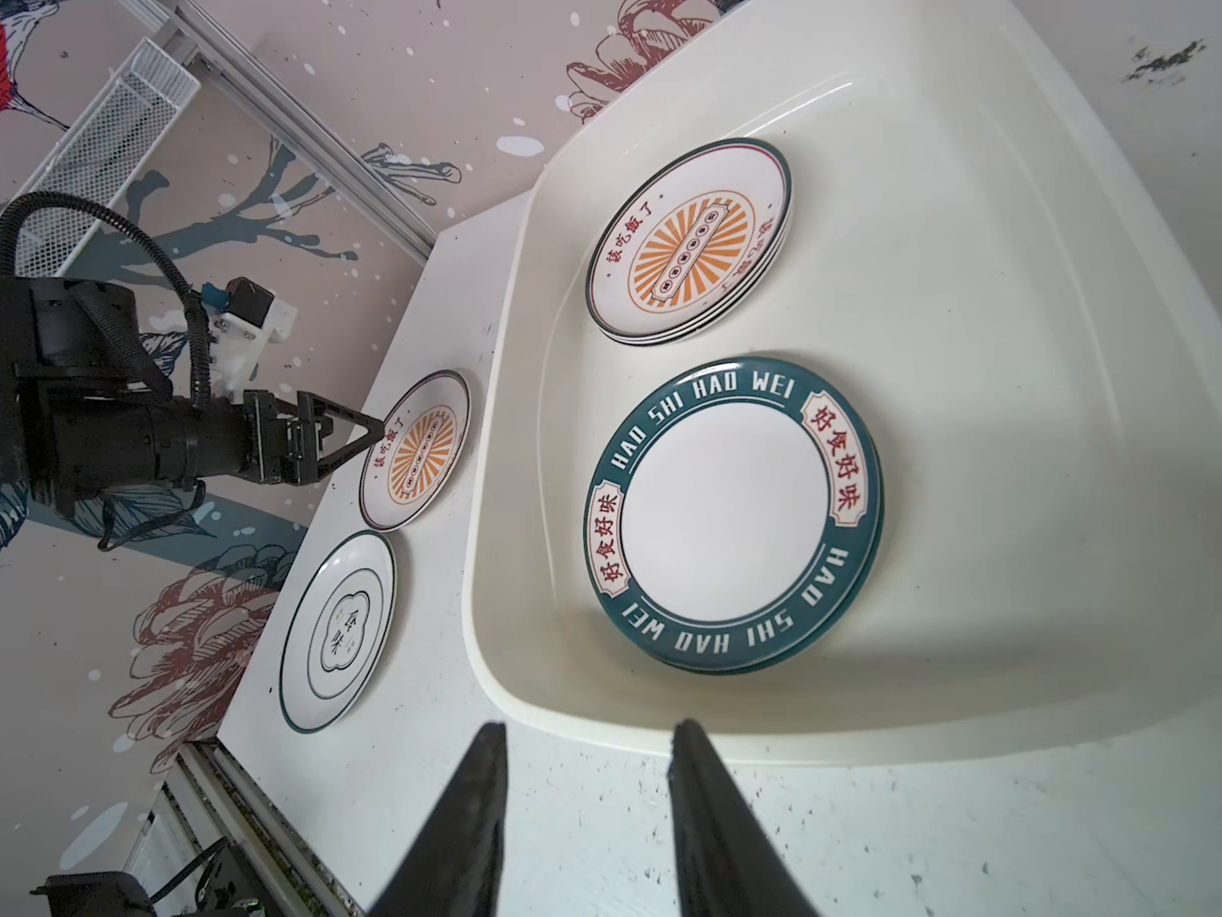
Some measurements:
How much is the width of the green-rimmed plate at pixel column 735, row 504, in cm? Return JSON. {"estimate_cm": 17.5}
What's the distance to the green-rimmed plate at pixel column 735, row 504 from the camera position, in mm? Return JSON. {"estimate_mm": 311}
